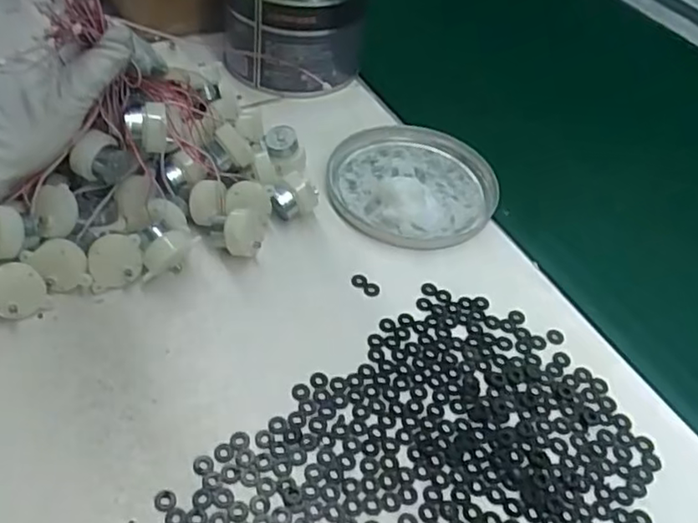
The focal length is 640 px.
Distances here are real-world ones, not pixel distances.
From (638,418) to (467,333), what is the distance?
107 mm

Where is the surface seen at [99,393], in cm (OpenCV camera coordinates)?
(-14.1, 7.5, 35.3)

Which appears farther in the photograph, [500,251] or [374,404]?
[500,251]

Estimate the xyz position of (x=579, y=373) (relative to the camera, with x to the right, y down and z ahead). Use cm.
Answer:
(14.1, 6.9, 40.3)

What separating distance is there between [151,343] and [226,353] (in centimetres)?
4.6

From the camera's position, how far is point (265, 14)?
0.509 meters

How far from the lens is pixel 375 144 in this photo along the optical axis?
0.526 metres

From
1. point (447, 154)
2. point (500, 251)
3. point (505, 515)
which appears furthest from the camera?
point (447, 154)

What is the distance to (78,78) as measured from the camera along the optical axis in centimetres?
36.4

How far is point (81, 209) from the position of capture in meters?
0.397

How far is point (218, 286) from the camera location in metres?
0.414

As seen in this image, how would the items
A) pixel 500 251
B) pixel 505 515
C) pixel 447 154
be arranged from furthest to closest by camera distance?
pixel 447 154, pixel 500 251, pixel 505 515

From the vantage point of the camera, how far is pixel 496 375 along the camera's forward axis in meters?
0.394

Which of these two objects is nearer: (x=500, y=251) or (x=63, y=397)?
(x=63, y=397)

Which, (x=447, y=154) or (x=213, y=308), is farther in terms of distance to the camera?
(x=447, y=154)

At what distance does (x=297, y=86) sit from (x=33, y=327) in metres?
0.304

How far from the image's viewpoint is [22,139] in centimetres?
35.8

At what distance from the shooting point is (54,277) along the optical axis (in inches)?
14.94

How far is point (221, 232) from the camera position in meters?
0.423

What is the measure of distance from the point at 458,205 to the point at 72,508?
33.4 cm

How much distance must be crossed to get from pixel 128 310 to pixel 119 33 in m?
0.167

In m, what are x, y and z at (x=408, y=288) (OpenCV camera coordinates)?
(0.039, 0.018, 0.428)

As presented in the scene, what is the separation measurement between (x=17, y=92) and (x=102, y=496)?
22.9 cm
